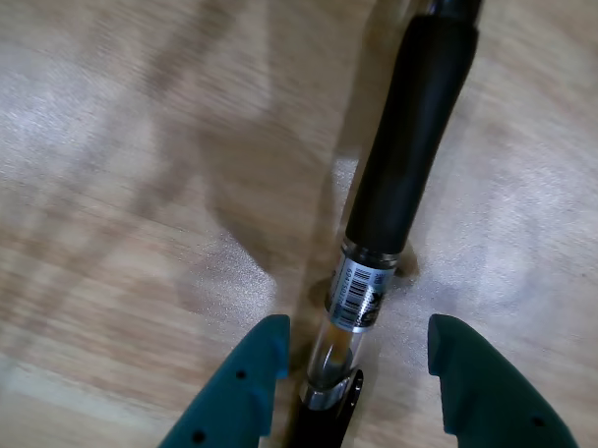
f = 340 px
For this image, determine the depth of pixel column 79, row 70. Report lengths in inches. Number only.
4.5
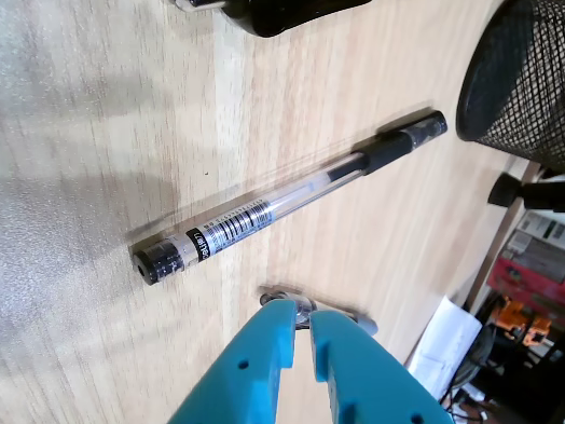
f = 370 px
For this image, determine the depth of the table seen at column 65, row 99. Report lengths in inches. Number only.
4.1
